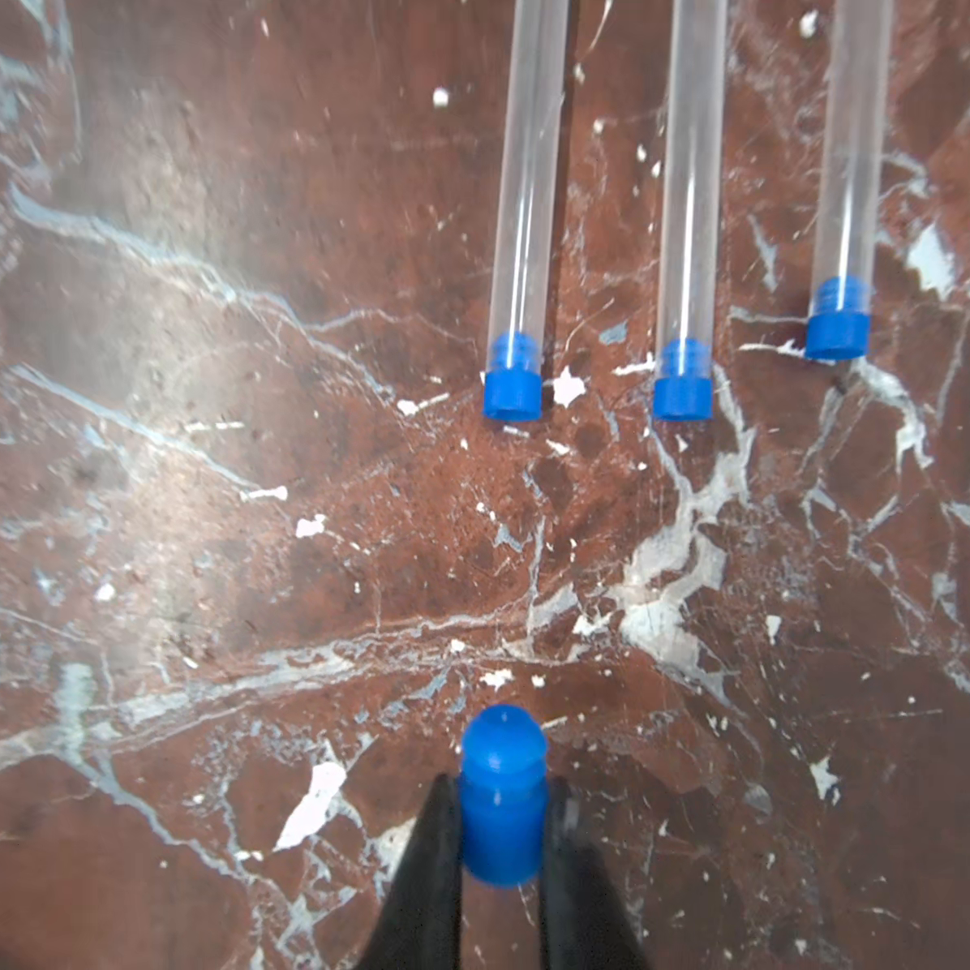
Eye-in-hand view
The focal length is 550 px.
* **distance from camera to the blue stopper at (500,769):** 8.6cm
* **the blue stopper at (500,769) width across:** 1.4cm
